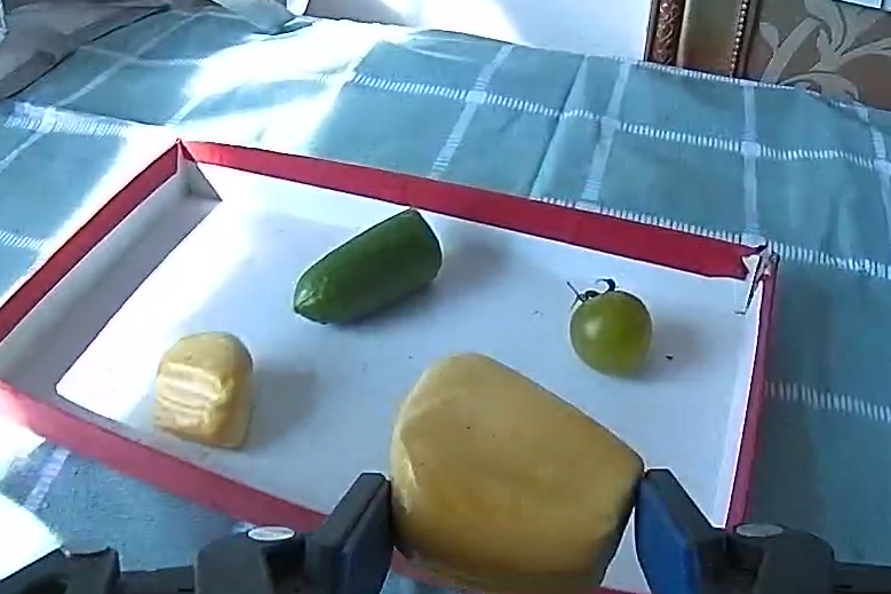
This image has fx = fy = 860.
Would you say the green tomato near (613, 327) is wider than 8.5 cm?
no
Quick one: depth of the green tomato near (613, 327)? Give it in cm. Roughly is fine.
35 cm
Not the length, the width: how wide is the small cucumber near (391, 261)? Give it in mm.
34 mm
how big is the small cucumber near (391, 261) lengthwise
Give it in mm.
70 mm
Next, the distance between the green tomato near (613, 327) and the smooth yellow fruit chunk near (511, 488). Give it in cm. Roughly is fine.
22 cm
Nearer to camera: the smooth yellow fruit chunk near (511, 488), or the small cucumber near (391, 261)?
the smooth yellow fruit chunk
